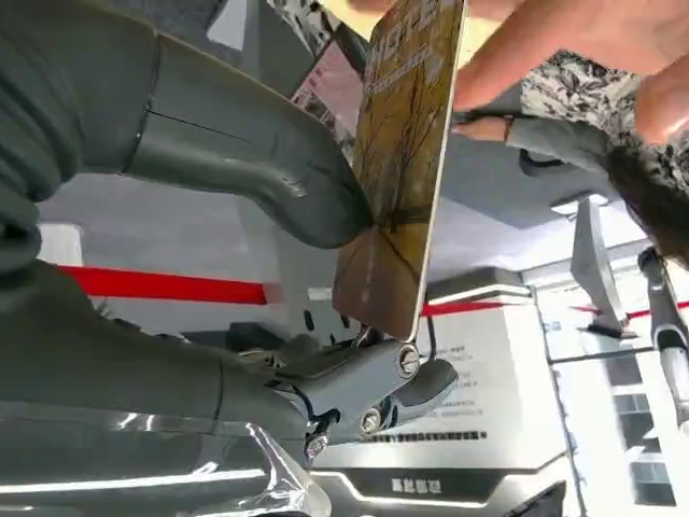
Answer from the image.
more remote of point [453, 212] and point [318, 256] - point [453, 212]
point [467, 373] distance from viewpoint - 4.41m
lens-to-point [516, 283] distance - 4.54m
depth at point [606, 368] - 4.02m
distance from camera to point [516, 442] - 4.18m
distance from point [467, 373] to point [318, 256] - 3.75m
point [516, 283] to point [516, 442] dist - 1.48m
